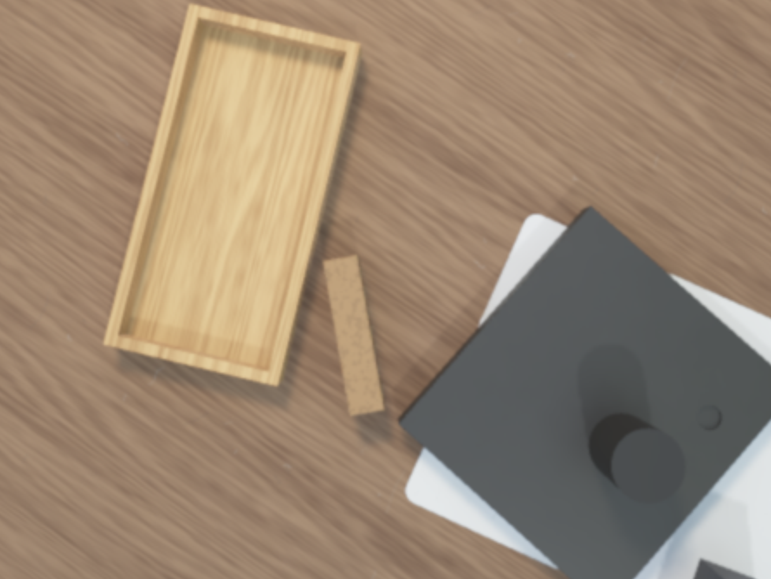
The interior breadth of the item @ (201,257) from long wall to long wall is 98mm.
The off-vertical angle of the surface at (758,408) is 90 degrees.
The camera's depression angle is 89 degrees.
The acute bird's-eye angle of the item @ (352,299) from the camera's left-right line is 80 degrees.
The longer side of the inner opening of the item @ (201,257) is 208mm.
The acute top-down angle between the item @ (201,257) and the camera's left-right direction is 77 degrees.
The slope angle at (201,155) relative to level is 0 degrees.
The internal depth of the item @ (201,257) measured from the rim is 17mm.
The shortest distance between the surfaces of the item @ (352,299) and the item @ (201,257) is 10mm.
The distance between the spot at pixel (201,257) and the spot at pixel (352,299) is 106mm.
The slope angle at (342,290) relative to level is 0 degrees.
